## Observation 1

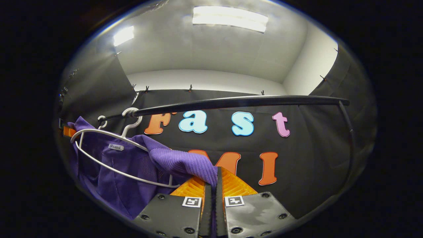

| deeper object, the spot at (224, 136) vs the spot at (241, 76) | The spot at (241, 76). |
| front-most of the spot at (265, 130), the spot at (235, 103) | The spot at (235, 103). |
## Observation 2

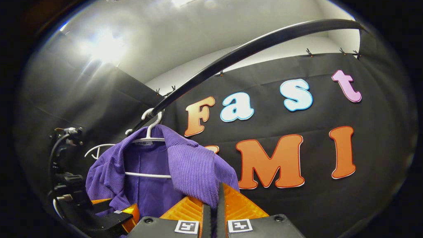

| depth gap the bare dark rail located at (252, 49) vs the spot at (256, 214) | 6.8 cm. |
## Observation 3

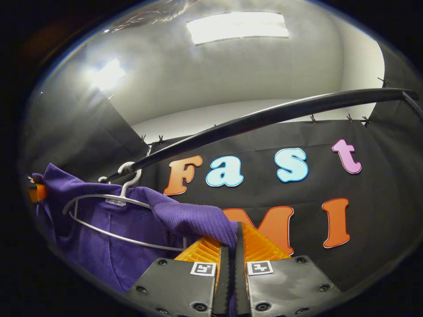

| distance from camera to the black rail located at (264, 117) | 13.0 cm. |
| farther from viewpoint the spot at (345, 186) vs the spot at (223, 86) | The spot at (223, 86). |
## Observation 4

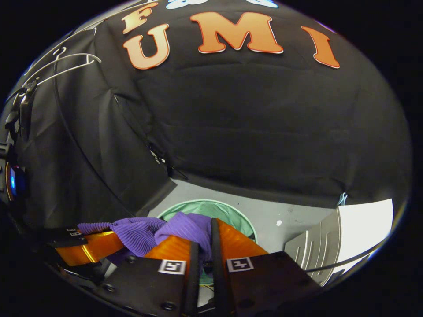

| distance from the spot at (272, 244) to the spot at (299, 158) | 50.9 cm. |
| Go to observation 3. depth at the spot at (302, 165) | 66.9 cm. |
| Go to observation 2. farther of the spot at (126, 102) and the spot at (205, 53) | The spot at (205, 53). |
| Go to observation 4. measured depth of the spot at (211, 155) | 76.1 cm. |
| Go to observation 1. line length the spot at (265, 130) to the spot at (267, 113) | 21.1 cm. |
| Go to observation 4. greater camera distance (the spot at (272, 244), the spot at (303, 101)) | The spot at (272, 244). |
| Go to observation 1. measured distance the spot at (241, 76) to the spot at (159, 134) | 191.4 cm. |
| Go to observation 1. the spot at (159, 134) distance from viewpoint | 73.4 cm. |
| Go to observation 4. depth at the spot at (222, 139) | 67.9 cm. |
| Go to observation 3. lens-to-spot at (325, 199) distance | 50.5 cm. |
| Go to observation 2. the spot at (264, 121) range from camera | 69.5 cm. |
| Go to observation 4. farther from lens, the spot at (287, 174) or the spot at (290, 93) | The spot at (287, 174). |
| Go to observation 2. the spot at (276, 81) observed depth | 77.0 cm. |
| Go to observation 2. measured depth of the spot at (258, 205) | 48.2 cm. |
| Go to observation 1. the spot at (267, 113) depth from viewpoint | 92.8 cm. |
